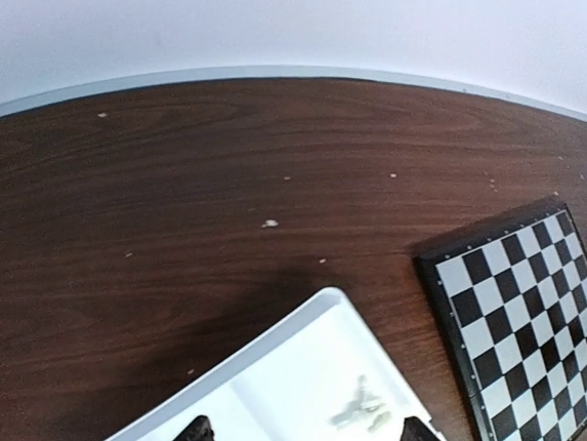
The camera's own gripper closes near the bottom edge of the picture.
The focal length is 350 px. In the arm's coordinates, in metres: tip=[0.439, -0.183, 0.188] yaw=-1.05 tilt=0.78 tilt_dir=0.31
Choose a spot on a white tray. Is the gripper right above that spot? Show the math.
White tray: at (270, 400)
Where the gripper would land: (262, 395)
Error right in the picture ≈ 0.007 m
Error up in the picture ≈ -0.004 m
Picture right, in the arm's axes = (cos(yaw), sin(yaw)) = (cos(-1.05), sin(-1.05)) = (0.498, -0.867)
Picture up, in the arm's axes = (-sin(yaw), cos(yaw)) = (0.867, 0.498)
Move = error right × picture right + error up × picture up = 0.007 × (0.498, -0.867) + (-0.004) × (0.867, 0.498) = (0.000, -0.008) m
Goal = tip + move = (0.439, -0.183) + (0.000, -0.008) = (0.439, -0.191) m
Distance to move = √(0.000² + (-0.008)²) = 0.008 m
Lined up (within 0.02 m)? 0.008 < 0.02, so yes
